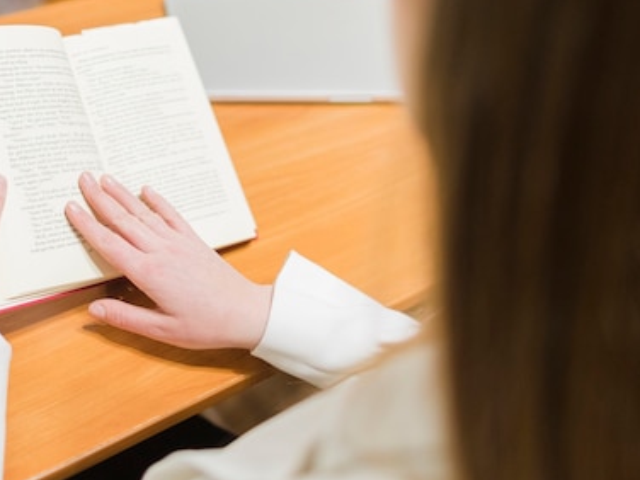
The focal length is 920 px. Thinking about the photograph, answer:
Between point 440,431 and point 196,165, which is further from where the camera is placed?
point 196,165

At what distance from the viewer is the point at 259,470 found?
57 cm

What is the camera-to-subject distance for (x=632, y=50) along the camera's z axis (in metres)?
0.36

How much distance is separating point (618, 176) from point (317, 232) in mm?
607

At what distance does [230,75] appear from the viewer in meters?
1.10

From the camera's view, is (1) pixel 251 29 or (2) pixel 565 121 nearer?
(2) pixel 565 121

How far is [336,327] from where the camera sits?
0.86 metres

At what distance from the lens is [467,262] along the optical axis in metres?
0.42

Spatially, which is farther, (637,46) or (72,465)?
(72,465)

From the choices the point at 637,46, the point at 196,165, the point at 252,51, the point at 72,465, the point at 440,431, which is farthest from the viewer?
the point at 252,51

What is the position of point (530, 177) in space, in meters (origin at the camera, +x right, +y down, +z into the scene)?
(0.09, -0.03, 0.38)

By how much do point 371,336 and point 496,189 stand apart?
1.57 ft

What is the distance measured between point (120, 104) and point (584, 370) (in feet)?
2.08

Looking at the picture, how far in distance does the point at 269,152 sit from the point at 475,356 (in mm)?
640

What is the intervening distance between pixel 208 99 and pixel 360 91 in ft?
0.65

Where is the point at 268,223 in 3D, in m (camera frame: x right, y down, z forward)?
(-0.06, -0.02, 0.97)

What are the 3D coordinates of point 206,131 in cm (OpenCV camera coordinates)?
(-12, -11, 96)

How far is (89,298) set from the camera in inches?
33.5

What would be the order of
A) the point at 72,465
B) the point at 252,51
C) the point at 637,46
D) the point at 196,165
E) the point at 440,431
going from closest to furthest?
the point at 637,46
the point at 440,431
the point at 72,465
the point at 196,165
the point at 252,51

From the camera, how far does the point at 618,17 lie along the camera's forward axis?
13.9 inches

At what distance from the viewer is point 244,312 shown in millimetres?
830

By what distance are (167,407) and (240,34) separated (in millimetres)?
541

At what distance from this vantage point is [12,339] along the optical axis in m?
0.80
